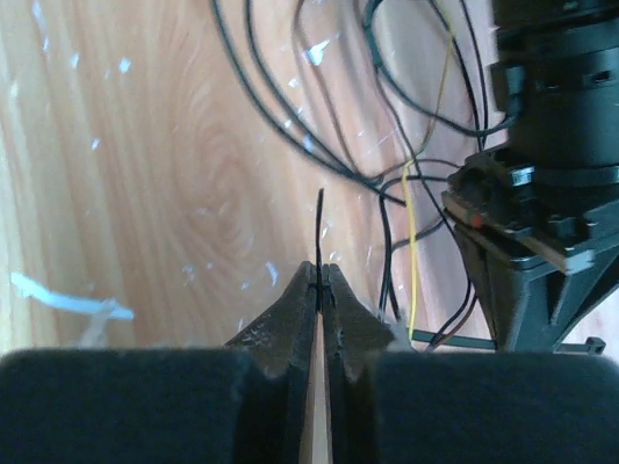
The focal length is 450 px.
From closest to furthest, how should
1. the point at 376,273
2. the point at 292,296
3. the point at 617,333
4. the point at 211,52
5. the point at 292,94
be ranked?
the point at 292,296 → the point at 211,52 → the point at 292,94 → the point at 376,273 → the point at 617,333

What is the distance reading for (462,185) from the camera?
7.67 inches

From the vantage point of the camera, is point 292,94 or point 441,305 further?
point 441,305

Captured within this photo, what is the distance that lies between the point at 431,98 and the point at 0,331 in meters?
0.23

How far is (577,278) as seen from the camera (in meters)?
0.18

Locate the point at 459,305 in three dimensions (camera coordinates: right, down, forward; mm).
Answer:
(89, 44, 266)

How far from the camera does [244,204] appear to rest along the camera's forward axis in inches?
6.70

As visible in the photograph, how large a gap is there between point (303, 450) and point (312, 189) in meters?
0.14

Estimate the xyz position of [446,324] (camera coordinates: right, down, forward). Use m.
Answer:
(0.078, 0.052, 0.256)

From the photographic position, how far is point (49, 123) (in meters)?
0.13

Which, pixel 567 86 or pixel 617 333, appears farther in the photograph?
pixel 617 333

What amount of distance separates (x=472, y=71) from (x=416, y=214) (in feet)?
0.40

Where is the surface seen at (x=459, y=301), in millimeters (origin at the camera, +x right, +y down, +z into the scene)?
(89, 41, 267)

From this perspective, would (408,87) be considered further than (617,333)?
No

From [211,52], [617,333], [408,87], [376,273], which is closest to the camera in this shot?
[211,52]

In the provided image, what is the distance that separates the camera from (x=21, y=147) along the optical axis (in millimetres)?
123

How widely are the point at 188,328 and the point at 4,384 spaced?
0.12 m

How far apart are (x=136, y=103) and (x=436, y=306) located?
18.4cm

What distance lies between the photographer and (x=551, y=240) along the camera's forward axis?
0.14 meters

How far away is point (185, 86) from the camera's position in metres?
0.16

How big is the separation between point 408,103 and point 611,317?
1.251 feet

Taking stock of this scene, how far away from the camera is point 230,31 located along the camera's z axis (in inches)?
6.65

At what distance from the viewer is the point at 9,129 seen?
0.12m
